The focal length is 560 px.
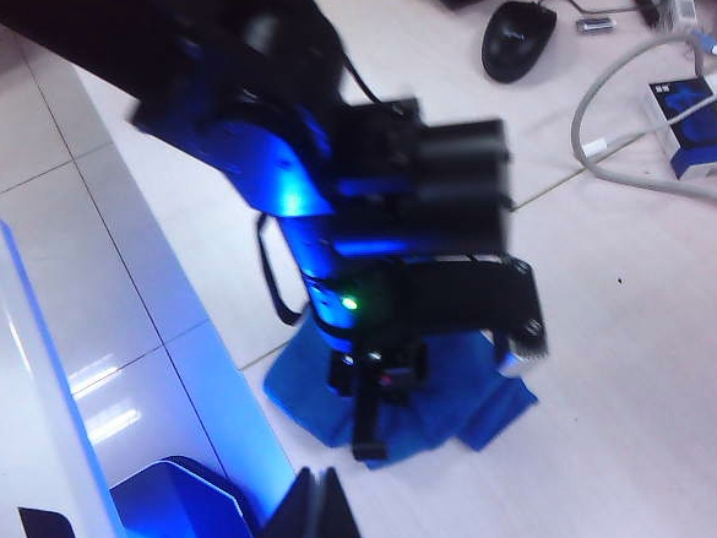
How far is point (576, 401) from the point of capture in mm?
405

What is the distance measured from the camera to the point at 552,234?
469 mm

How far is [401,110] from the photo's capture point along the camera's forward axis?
0.231 metres

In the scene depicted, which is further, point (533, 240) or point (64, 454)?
point (533, 240)

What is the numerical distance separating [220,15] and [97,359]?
114.6 centimetres

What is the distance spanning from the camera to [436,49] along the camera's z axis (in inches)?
22.64

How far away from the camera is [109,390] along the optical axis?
3.769ft

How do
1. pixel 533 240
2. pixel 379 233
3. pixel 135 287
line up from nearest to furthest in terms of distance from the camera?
pixel 379 233 → pixel 533 240 → pixel 135 287

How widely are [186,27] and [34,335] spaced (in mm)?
319

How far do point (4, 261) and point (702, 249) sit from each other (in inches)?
22.08

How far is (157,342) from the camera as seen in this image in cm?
119.0

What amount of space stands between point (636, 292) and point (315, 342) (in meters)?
0.257

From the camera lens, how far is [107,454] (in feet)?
3.587

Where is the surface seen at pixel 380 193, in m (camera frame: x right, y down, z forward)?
(0.009, -0.031, 0.225)

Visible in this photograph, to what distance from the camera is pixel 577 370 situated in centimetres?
41.5

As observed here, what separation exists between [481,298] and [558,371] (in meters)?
0.150

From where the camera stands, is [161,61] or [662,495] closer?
[161,61]

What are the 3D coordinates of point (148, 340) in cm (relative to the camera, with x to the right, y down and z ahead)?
(-44.3, 15.0, 119.3)

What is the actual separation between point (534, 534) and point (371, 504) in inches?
4.24

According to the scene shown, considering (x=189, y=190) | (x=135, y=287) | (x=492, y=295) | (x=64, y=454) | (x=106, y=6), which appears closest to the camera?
(x=106, y=6)

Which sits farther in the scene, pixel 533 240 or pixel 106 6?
pixel 533 240

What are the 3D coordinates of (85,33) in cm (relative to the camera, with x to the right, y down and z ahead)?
(-8.6, -7.4, 17.7)

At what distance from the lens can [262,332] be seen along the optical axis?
43.9 centimetres
